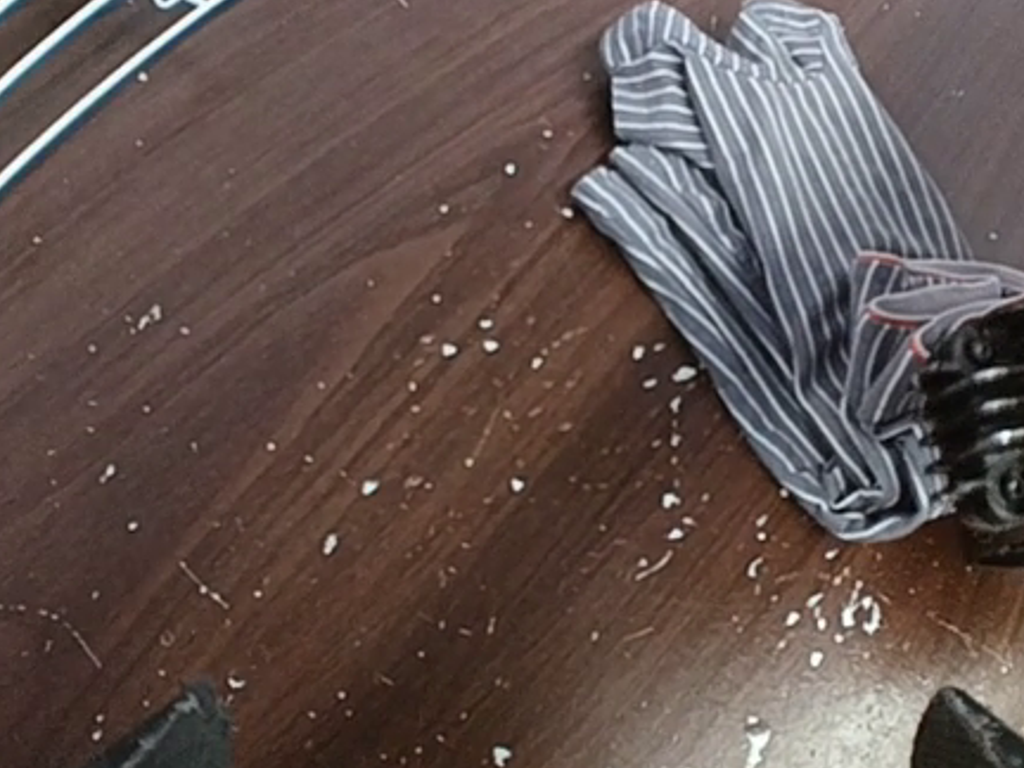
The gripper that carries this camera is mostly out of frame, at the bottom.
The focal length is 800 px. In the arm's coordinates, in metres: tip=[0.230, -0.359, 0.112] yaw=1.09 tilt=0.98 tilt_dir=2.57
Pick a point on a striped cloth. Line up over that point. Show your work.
Striped cloth: pixel (762, 195)
Going straight down, the gripper lands at: (520, 755)
Gap right in the image ≈ 0.071 m
Gap up in the image ≈ 0.159 m
Image right, in the arm's axes = (cos(yaw), sin(yaw)) = (cos(1.09), sin(1.09)) = (0.462, 0.887)
Image up, in the arm's axes = (-sin(yaw), cos(yaw)) = (-0.887, 0.462)
Move = gap right × image right + gap up × image up = 0.071 × (0.462, 0.887) + 0.159 × (-0.887, 0.462) = (-0.108, 0.136) m
Target = tip + move = (0.230, -0.359) + (-0.108, 0.136) = (0.122, -0.223) m
Length of the move = √((-0.108)² + 0.136²) = 0.174 m
Lined up before moving (within 0.02 m)? 0.174 ≥ 0.02, so no
